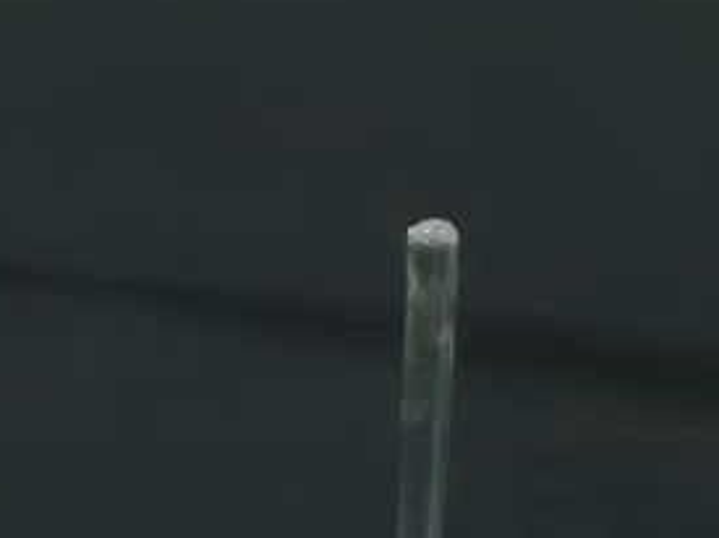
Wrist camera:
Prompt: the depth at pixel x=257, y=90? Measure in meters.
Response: 0.658m

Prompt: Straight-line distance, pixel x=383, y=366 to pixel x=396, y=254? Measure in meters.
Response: 0.055m

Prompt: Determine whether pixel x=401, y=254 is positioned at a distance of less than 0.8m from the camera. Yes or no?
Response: yes

